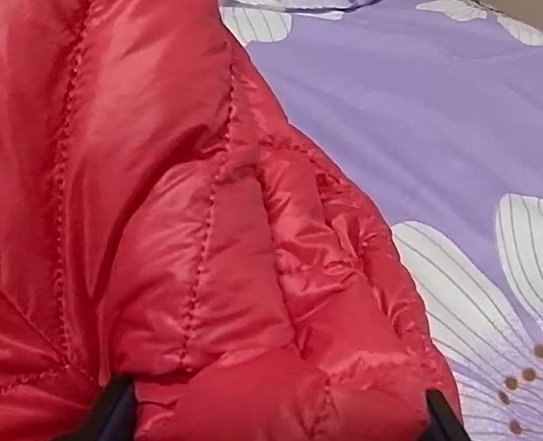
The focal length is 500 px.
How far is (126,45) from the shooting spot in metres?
0.11

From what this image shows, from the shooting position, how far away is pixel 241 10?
1.332 feet

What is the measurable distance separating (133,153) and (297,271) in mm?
45

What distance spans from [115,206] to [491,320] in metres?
0.14

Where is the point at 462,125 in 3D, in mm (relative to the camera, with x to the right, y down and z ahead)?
(111, -57, 268)

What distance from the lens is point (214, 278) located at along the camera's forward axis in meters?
0.10

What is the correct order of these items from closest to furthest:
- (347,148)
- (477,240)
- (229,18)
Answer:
(477,240)
(347,148)
(229,18)

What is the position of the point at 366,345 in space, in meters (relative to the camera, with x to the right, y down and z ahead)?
(0.019, 0.025, 0.097)

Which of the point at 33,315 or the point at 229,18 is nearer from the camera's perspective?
the point at 33,315

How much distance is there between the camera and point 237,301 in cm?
9.6

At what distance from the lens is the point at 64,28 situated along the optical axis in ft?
0.37

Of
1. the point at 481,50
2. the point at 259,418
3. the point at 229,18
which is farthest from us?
the point at 229,18

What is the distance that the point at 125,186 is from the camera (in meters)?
0.11

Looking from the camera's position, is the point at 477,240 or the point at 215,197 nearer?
the point at 215,197

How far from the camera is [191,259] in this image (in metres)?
0.10

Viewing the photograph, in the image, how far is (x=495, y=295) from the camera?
0.18 m

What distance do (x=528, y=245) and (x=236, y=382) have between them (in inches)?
6.52

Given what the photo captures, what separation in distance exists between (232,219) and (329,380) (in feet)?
0.13

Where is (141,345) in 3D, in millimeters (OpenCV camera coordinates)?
(-27, 25, 96)

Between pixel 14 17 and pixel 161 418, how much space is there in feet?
0.35

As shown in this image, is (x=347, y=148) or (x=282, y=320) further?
(x=347, y=148)

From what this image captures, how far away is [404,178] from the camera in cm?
23.4

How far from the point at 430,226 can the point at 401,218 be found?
0.01 m
